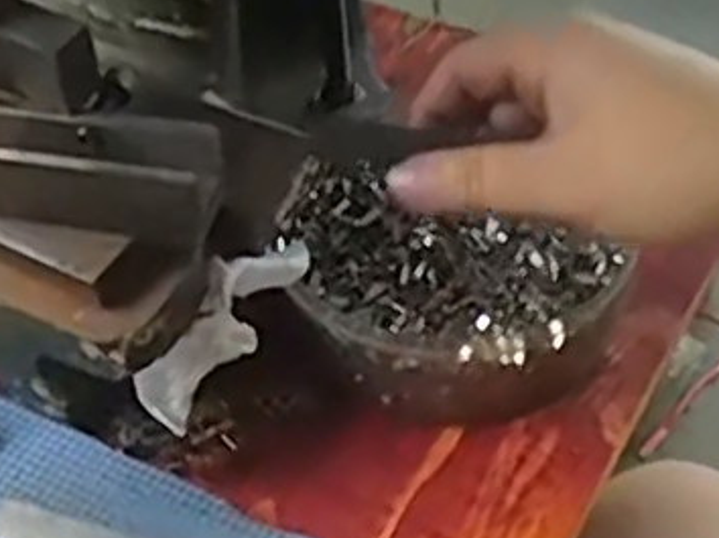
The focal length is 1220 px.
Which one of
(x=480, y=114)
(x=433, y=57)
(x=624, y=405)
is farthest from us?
(x=433, y=57)

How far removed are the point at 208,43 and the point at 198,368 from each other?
0.13m

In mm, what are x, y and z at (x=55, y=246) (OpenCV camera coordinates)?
(-100, -8, 396)

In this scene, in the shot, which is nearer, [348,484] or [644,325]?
[348,484]

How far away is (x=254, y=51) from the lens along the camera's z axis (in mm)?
537

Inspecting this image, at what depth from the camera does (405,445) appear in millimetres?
444

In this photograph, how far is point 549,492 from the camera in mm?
429

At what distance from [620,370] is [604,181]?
0.422 feet

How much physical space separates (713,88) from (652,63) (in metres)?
0.02

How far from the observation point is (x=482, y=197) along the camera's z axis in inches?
14.57

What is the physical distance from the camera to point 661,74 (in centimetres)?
35.4

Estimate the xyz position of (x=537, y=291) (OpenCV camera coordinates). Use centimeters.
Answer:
(6.3, 0.8, 44.2)

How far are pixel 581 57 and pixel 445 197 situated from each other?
2.19 inches

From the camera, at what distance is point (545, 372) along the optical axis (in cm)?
43.5

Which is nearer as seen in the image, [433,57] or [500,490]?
[500,490]

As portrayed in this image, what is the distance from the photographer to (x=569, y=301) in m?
0.44

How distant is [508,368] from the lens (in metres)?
0.43

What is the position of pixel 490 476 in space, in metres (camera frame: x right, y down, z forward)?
(0.046, 0.074, 0.437)

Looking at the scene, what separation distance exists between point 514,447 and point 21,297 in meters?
0.18

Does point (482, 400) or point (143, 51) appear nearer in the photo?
point (482, 400)

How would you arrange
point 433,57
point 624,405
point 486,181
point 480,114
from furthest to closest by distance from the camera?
point 433,57, point 624,405, point 480,114, point 486,181

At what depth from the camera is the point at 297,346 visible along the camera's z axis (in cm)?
45.3

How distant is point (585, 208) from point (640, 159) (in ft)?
0.07
